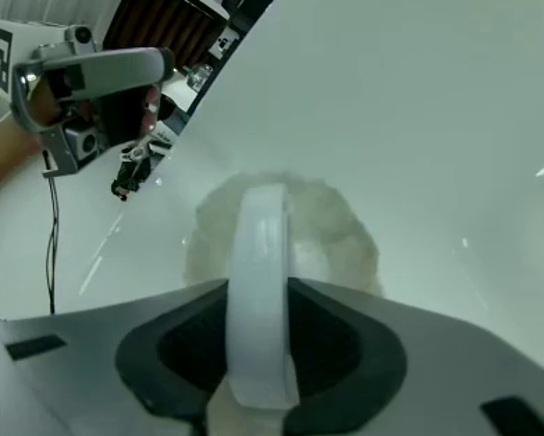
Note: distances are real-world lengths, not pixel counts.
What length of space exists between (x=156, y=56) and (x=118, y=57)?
2.7 centimetres

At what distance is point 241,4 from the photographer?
4.036 feet

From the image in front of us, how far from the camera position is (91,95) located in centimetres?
11.0

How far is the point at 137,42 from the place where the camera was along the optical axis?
2.288 m

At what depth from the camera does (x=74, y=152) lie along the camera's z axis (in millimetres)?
153

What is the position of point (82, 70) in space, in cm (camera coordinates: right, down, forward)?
(-13.8, -9.8, 9.5)

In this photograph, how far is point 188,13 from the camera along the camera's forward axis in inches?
92.86

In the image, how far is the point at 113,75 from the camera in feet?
0.346

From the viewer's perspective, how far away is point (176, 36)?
2.634 meters

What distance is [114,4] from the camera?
4.749 ft

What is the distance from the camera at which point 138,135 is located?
189 mm

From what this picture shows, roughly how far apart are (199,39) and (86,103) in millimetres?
4437

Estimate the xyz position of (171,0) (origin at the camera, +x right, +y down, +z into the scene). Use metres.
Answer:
(-1.595, -3.283, 2.000)

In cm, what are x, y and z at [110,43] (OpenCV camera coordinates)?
(-250.6, -251.1, 201.6)
